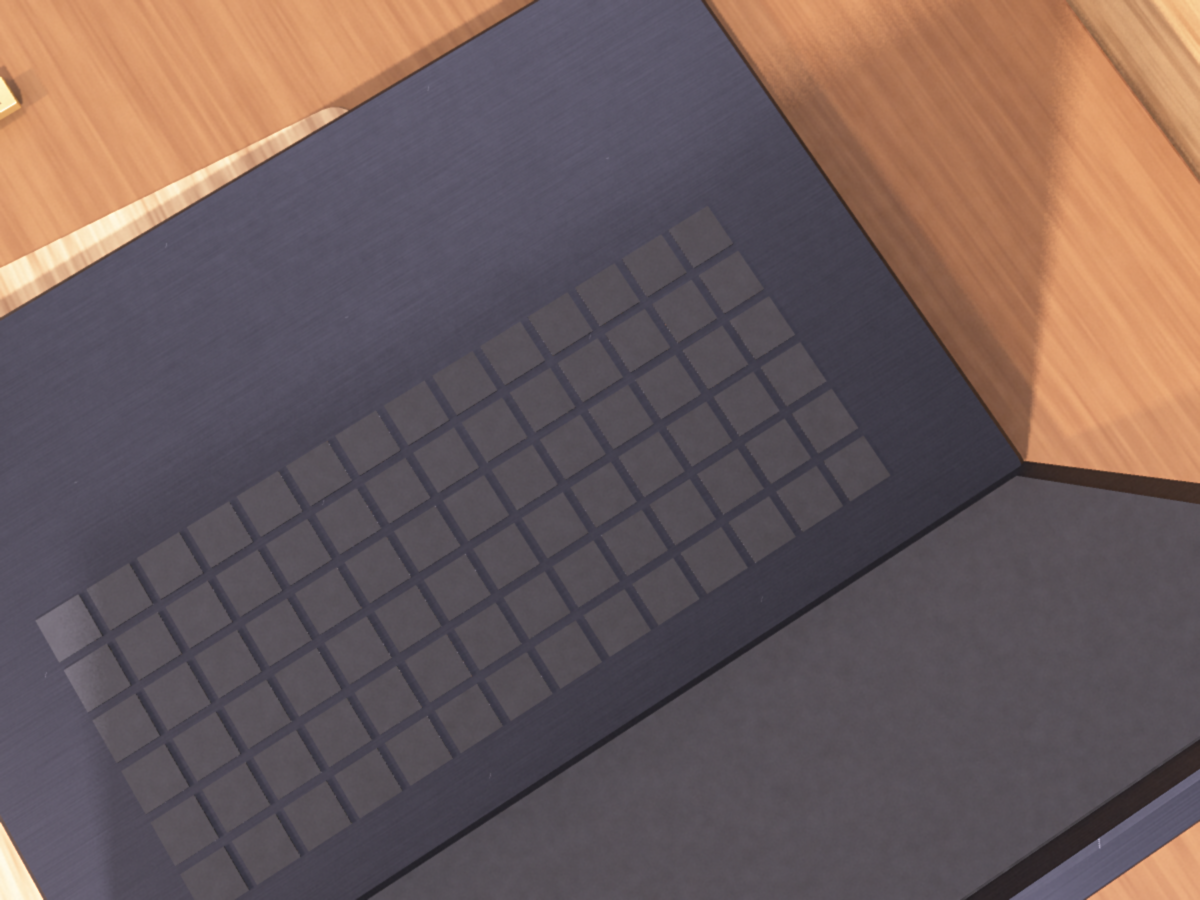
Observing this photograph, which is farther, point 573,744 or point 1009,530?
point 573,744

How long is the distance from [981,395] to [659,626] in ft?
0.455

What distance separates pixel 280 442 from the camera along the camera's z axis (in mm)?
450

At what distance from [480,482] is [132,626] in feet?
0.403

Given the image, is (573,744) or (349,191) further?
(349,191)

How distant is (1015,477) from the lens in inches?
17.27

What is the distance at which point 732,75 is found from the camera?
0.470 m

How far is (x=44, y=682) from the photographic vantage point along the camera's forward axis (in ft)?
1.434

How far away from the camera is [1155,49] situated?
528 mm

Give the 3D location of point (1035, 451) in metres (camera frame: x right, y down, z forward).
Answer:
(0.150, 0.001, 0.462)

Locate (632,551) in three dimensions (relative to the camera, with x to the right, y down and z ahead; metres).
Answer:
(0.011, 0.033, 0.443)

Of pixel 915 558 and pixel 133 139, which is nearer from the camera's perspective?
pixel 915 558

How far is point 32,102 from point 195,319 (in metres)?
0.107

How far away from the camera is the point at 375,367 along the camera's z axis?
454 millimetres

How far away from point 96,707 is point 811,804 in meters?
0.249

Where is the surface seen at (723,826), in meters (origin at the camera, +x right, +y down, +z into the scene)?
(0.030, 0.090, 0.321)

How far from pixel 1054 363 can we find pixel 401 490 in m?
0.229

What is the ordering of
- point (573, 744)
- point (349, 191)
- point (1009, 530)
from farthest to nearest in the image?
point (349, 191) > point (573, 744) > point (1009, 530)

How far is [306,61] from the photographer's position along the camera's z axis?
1.587ft

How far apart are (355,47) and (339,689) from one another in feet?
0.749

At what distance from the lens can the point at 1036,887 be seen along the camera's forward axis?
230 mm

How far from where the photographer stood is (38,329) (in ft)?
1.494

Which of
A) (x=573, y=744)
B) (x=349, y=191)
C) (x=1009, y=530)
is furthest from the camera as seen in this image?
(x=349, y=191)
